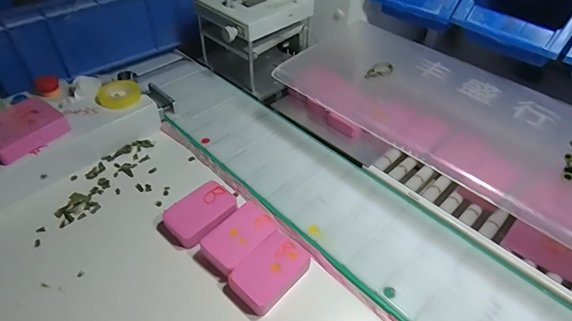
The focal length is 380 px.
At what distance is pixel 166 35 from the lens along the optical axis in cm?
65.8

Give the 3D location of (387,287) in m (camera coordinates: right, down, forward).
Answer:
(0.094, 0.118, 0.353)

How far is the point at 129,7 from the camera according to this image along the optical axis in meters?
0.60

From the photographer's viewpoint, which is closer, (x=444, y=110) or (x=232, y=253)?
(x=232, y=253)

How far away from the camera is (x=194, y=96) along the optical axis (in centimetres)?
55.9

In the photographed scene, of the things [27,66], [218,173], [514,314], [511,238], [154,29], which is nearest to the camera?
[514,314]

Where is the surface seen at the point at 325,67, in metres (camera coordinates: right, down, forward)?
(0.048, -0.112, 0.459)

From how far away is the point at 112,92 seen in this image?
19.46 inches

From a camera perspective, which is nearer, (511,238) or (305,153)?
(511,238)

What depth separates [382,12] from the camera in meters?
0.57

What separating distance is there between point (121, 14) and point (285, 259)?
47.7cm

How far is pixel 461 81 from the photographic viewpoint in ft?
1.40

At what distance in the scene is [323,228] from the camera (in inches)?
15.75

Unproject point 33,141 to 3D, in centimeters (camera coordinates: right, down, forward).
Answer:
(-27.7, -2.1, 41.6)

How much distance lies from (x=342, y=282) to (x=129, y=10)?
52.3 cm

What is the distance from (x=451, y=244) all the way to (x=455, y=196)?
77mm

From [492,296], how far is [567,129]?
18.0cm

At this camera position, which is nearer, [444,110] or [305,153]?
[444,110]

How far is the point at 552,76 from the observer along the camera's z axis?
632 millimetres

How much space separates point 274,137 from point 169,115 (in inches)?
5.98

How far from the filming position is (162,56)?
26.41 inches

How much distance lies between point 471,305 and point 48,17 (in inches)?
24.02

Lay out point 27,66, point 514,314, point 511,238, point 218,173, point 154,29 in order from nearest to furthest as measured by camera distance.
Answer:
point 514,314 < point 511,238 < point 218,173 < point 27,66 < point 154,29
